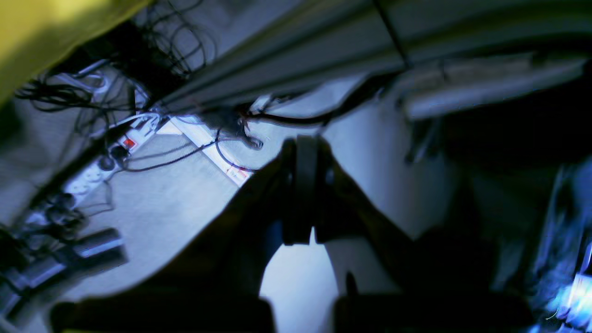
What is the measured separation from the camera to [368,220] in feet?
0.235
